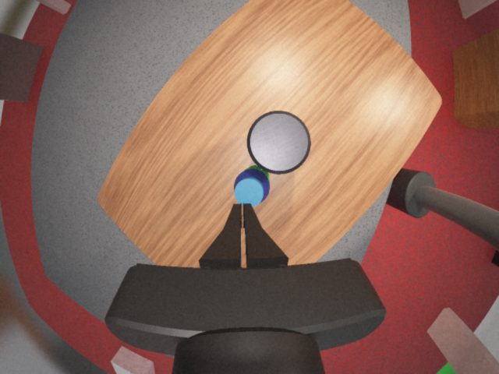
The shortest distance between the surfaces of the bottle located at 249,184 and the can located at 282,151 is 0.6cm.
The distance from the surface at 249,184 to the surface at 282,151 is 4.7cm.
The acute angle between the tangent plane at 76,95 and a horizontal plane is 0°.
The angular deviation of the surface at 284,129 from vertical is 90°.
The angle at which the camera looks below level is 79°.
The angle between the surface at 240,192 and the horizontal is 0°.
